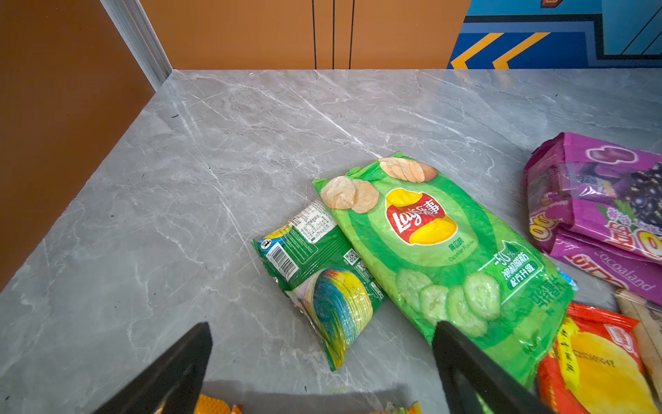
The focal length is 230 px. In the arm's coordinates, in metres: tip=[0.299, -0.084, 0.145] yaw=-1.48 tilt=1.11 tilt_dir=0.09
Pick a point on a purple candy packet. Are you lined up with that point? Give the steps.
Purple candy packet: pixel (594, 183)
Going straight down, the gripper lands at: (321, 365)
Gap right in the picture ≈ 0.265 m
Gap up in the picture ≈ 0.129 m
Picture right, in the arm's axes = (cos(yaw), sin(yaw)) = (cos(-1.48), sin(-1.48)) = (0.091, -0.996)
Picture up, in the arm's axes = (-sin(yaw), cos(yaw)) = (0.996, 0.091)
Move = gap right × picture right + gap up × picture up = 0.265 × (0.091, -0.996) + 0.129 × (0.996, 0.091) = (0.153, -0.252) m
New position = tip + move = (0.299, -0.084) + (0.153, -0.252) = (0.452, -0.336) m
Length of the move = √(0.153² + (-0.252)²) = 0.295 m
Lined up (within 0.02 m)? 0.295 ≥ 0.02, so no
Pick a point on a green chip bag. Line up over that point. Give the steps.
Green chip bag: pixel (451, 263)
Going straight down, the gripper lands at: (321, 365)
Gap right in the picture ≈ 0.120 m
Gap up in the picture ≈ 0.068 m
Picture right, in the arm's axes = (cos(yaw), sin(yaw)) = (cos(-1.48), sin(-1.48)) = (0.091, -0.996)
Picture up, in the arm's axes = (-sin(yaw), cos(yaw)) = (0.996, 0.091)
Move = gap right × picture right + gap up × picture up = 0.120 × (0.091, -0.996) + 0.068 × (0.996, 0.091) = (0.079, -0.113) m
New position = tip + move = (0.299, -0.084) + (0.079, -0.113) = (0.378, -0.197) m
Length of the move = √(0.079² + (-0.113)²) = 0.138 m
Already lined up (within 0.02 m)? 0.138 ≥ 0.02, so no
